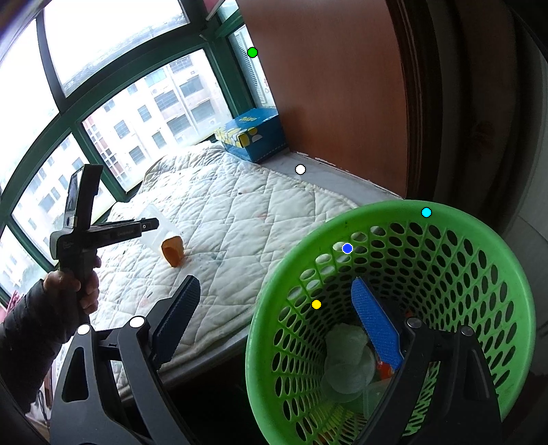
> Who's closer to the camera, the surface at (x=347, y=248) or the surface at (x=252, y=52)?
surface at (x=347, y=248)
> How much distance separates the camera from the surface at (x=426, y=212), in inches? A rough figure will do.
7
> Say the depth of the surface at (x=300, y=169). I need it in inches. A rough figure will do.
16
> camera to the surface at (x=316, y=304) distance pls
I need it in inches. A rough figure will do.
9
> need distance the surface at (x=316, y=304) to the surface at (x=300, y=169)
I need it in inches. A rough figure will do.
11
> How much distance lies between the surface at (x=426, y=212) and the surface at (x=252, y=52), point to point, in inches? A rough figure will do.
30
